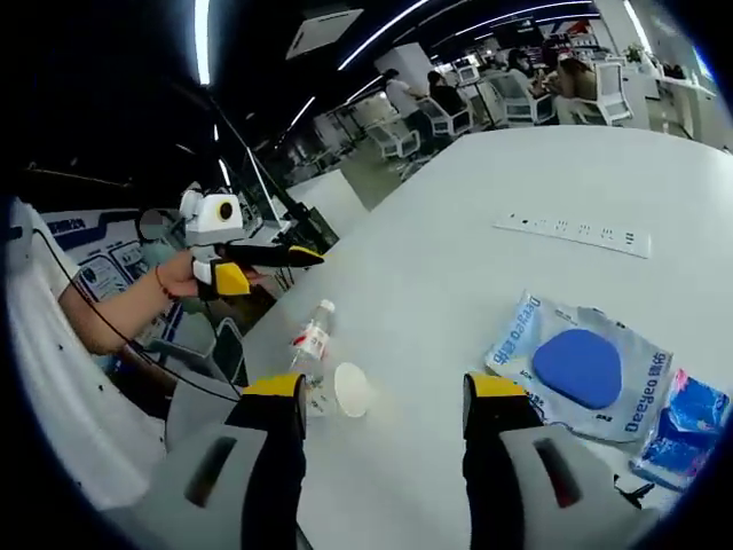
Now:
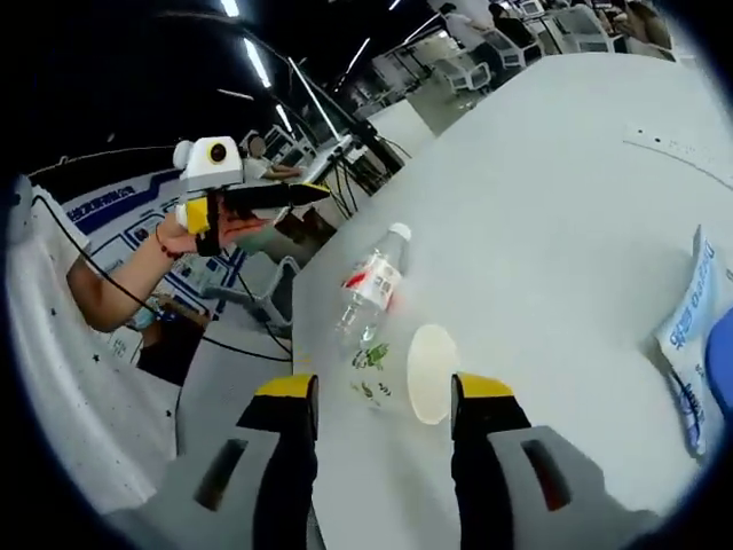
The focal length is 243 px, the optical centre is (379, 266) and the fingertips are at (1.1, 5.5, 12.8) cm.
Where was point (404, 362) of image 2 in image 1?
[333, 385]
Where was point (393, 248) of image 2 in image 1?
[322, 318]
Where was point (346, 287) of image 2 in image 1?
[293, 344]
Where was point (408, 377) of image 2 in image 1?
[336, 393]
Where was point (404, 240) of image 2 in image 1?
[330, 312]
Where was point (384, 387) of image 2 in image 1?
[324, 398]
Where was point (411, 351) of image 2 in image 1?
[337, 375]
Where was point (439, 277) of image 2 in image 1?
[354, 336]
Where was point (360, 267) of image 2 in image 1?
[301, 331]
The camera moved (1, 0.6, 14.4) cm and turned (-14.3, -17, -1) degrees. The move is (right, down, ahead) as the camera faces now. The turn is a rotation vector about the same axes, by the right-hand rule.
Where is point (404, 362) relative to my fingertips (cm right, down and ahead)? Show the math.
In image 1: (333, 385)
Lens distortion: too large to triangulate
Estimated depth ≈ 14.5 cm
Right of the camera ≈ 1.6 cm
Down from the camera ≈ 6.1 cm
Offset = (right, down, depth) − fingertips = (1.6, 6.1, 14.5) − (1.1, 5.5, 12.8) = (0.5, 0.6, 1.7) cm
Would the fingertips close on that exact spot? no
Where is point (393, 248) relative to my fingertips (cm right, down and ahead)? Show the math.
In image 1: (322, 318)
Lens distortion: small
Without the rotation = (322, 318) rotated by (14.3, 17, 1) degrees = (396, 255)
Parallax in y = 255 − 248 = 7 px, too small to triangulate
Estimated depth ≈ 29.5 cm
Right of the camera = (x − centre x) × depth ÷ focal length = (393 − 379) × 29.5 ÷ 243 = 1.7 cm
Down from the camera = (y − centre y) × depth ÷ focal length = (248 − 266) × 29.5 ÷ 243 = -2.2 cm
Offset = (right, down, depth) − fingertips = (1.7, -2.2, 29.5) − (1.1, 5.5, 12.8) = (0.6, -7.7, 16.7) cm
Would the fingertips close on that exact spot? no
